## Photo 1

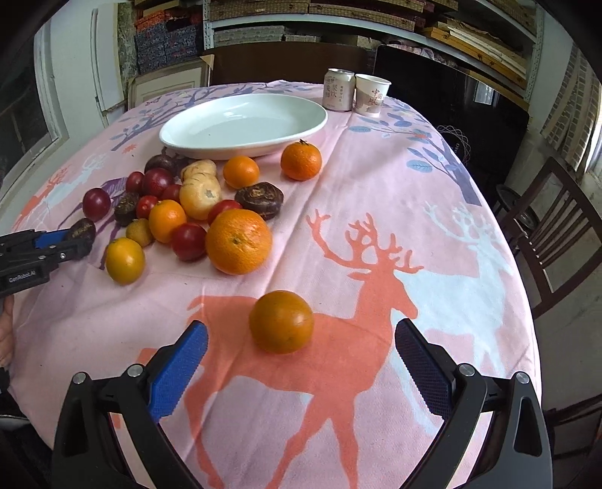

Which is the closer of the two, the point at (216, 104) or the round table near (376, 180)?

the round table near (376, 180)

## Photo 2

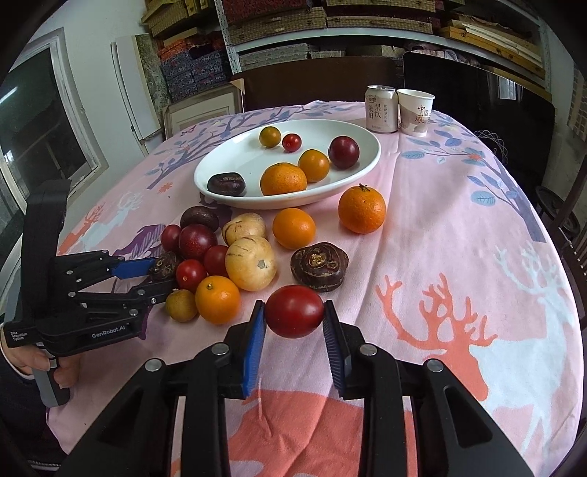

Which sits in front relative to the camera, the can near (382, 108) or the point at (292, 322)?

the point at (292, 322)

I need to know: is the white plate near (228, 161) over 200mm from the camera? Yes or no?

yes

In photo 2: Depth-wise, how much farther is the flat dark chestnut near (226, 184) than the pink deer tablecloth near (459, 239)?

around 73mm

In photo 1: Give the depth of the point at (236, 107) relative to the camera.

around 364mm

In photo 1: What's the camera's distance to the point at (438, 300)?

around 160mm

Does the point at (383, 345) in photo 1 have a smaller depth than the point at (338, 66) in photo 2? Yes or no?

yes

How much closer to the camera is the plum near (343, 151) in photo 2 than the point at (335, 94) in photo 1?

126mm

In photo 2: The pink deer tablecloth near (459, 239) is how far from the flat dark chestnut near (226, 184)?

around 256mm

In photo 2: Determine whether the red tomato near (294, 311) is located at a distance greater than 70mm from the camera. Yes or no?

yes

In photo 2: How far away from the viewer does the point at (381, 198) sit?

around 190mm

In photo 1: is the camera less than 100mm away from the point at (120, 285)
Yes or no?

no

